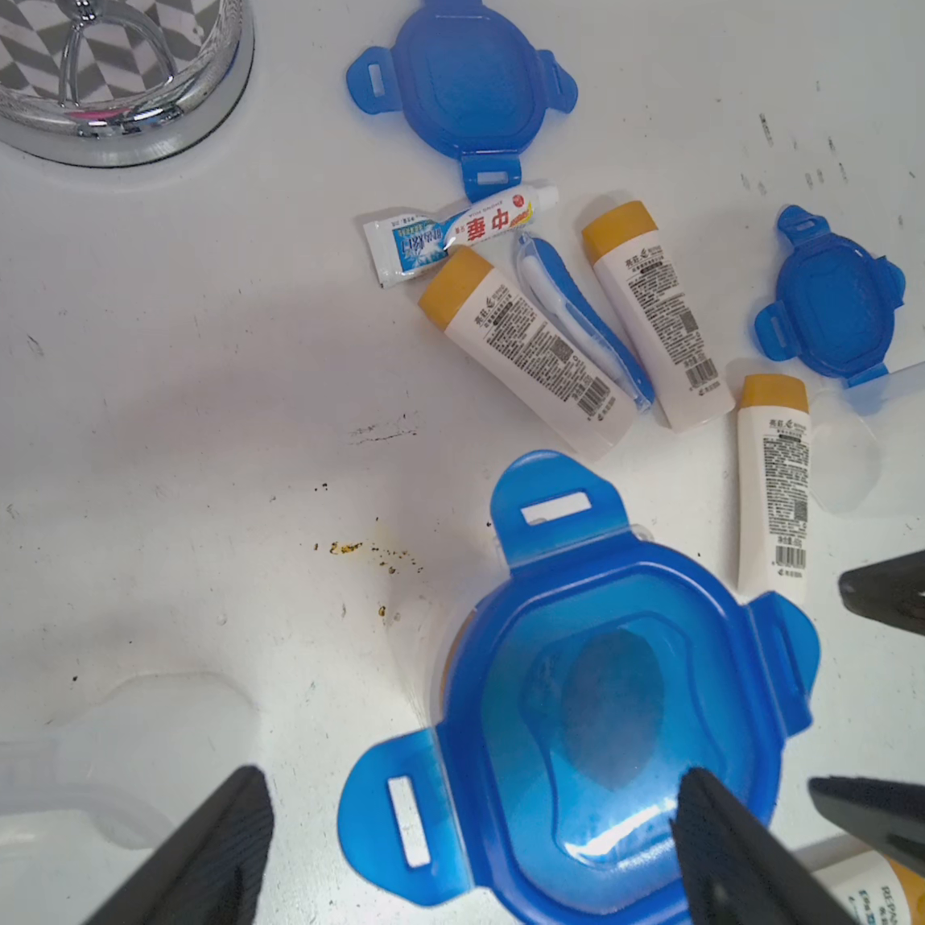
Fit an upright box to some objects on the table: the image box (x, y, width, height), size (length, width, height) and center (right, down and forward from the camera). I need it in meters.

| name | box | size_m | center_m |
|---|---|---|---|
| toothpaste tube | [364, 182, 194, 106] | [0.106, 0.028, 0.018] | [0.002, -0.115, 0.287] |

